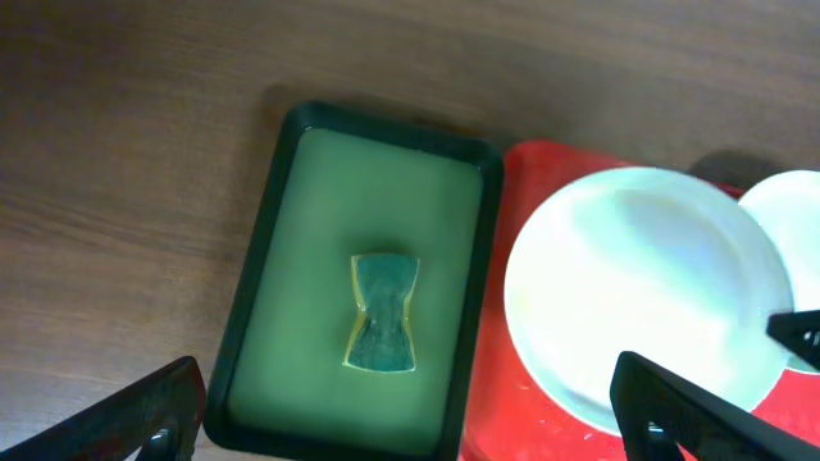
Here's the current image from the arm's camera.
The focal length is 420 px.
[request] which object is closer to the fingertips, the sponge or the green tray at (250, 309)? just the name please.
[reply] sponge
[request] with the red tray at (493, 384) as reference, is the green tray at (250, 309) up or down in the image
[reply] up
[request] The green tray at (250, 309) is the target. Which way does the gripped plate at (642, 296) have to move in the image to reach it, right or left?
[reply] left
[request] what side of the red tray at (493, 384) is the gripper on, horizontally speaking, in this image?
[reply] left
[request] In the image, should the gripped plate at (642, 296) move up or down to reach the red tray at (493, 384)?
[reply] down
